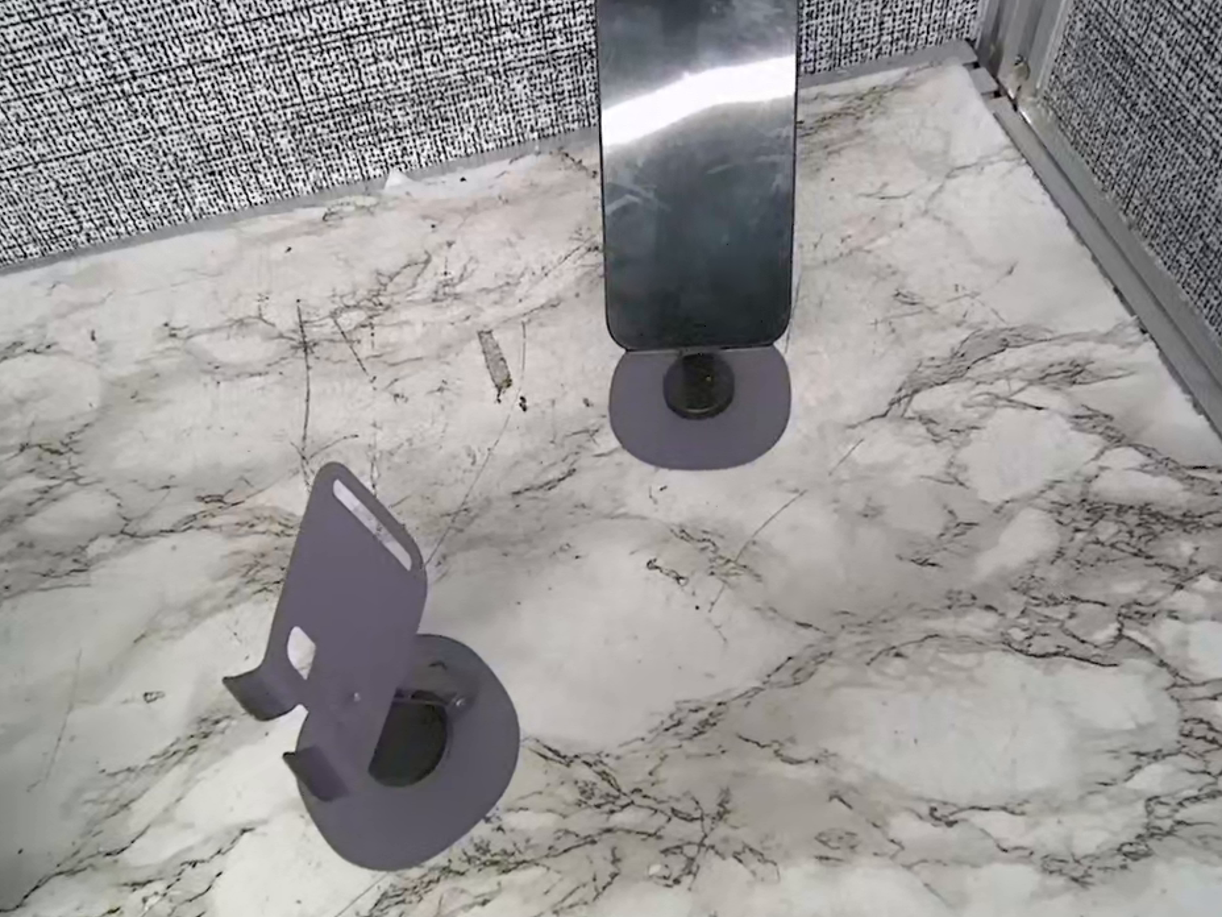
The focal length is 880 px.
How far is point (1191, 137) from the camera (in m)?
0.446
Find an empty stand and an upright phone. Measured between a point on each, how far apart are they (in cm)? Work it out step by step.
Empty stand: at (385, 702), depth ~ 26.7 cm
Upright phone: at (697, 112), depth ~ 32.2 cm
Offset across the image ~ 21.6 cm
Depth offset = 32.2 - 26.7 = 5.5 cm
Distance = sqrt(offset across the image**2 + depth offset**2) = sqrt(21.6**2 + 5.5**2) = 22.3 cm
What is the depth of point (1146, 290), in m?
0.438
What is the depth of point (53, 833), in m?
0.343
